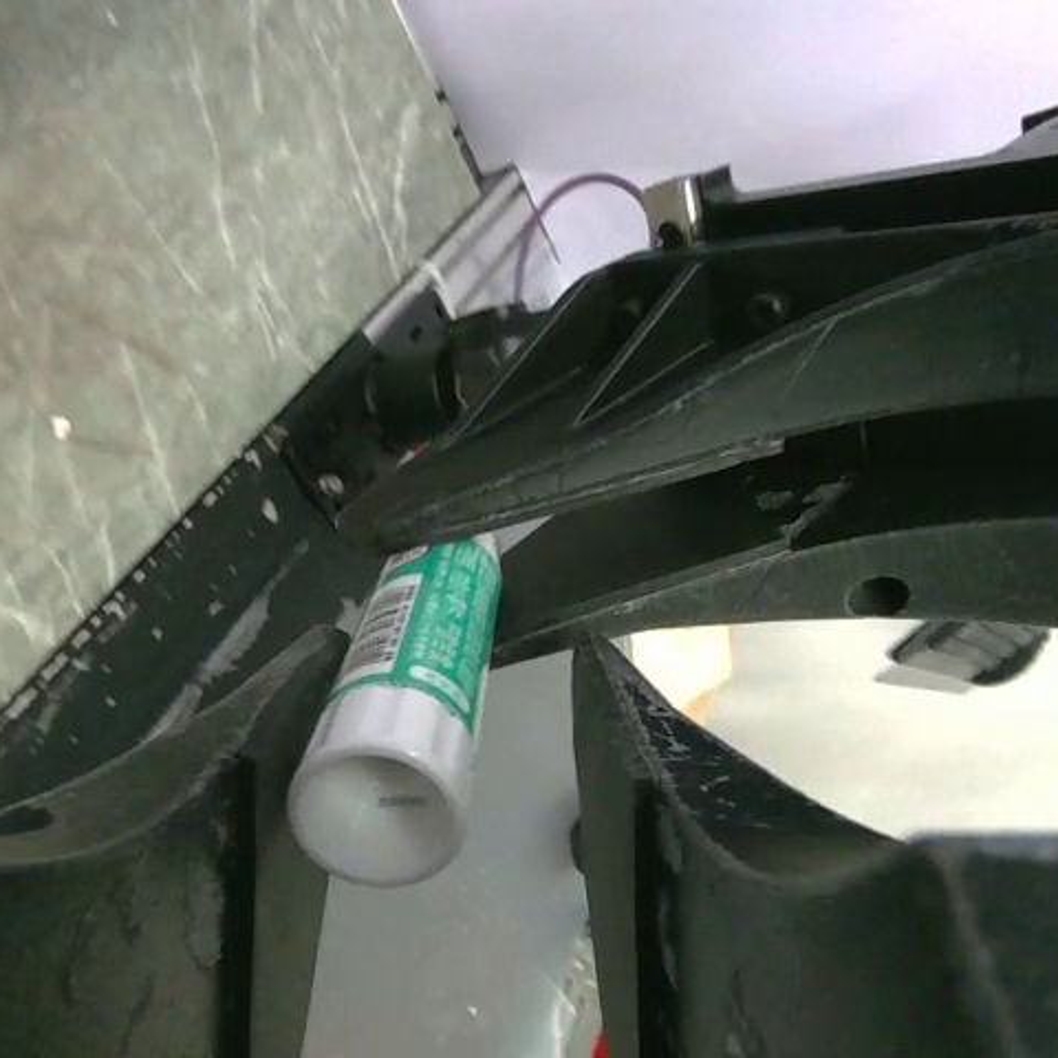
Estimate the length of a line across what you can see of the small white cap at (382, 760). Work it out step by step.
Actual size ≈ 2.2 cm
Opposite edges: (369, 885), (390, 685)
Size in the image = √((390 − 369)² + (885 − 685)²) = 201 px
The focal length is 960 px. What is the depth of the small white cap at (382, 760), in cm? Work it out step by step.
Depth = focal length × actual size / size in the image = 960 × 2.2 / 201 = 10.5 cm
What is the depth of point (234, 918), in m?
0.082
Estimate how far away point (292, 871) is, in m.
0.107
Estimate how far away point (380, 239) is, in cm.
65.0
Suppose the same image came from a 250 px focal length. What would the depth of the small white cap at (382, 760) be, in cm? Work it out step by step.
Depth = focal length × actual size / size in the image = 250 × 2.2 / 201 = 2.7 cm
